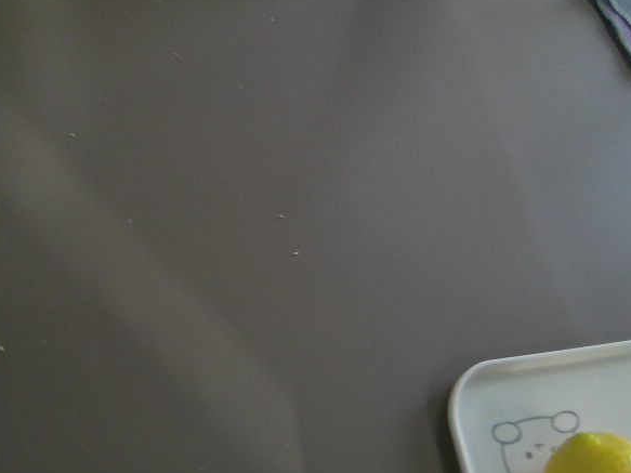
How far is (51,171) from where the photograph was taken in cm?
30.7

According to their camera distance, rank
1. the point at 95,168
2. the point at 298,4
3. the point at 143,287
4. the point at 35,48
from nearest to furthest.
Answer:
the point at 143,287 < the point at 95,168 < the point at 35,48 < the point at 298,4

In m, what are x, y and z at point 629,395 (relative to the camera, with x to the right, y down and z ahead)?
(0.203, 0.103, 0.328)

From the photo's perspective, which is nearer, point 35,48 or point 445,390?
point 445,390

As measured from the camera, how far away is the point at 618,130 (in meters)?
0.417

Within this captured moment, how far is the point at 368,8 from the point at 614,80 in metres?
0.222

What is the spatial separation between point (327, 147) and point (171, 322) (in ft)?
0.519

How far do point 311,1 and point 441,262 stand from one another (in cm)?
23.1

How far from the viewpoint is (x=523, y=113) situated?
40.3cm

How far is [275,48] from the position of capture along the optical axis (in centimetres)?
37.7

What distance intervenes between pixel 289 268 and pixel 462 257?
0.120m

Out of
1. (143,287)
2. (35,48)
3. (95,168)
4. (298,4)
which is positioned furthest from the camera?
(298,4)

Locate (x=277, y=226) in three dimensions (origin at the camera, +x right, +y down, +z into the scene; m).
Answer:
(-0.024, -0.006, 0.324)

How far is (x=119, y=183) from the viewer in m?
0.313

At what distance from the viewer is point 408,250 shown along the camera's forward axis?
337mm

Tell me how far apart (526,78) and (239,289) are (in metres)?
0.295

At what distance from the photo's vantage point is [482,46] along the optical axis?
421mm

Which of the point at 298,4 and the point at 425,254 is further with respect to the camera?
the point at 298,4

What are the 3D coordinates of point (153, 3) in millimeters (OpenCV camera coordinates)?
(-120, -172, 369)

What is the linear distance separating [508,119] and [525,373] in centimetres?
19.6

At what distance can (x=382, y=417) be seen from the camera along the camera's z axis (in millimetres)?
292

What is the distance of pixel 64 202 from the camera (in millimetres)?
302

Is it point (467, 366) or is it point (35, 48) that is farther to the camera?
point (35, 48)
